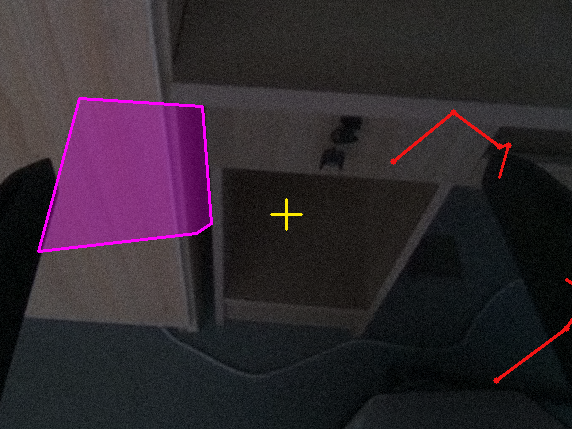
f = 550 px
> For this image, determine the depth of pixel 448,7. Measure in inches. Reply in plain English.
Somewhere near 19.8 inches.
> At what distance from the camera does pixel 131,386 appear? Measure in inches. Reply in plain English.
I'd estimate 35.1 inches.
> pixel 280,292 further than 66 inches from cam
No.
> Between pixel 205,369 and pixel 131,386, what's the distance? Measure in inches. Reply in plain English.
About 4.9 inches apart.
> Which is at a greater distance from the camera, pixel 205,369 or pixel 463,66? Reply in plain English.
I'd go with pixel 205,369.
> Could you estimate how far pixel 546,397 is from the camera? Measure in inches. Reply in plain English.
I'd estimate 37.5 inches.
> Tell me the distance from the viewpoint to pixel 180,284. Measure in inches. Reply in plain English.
About 28.4 inches from the camera.
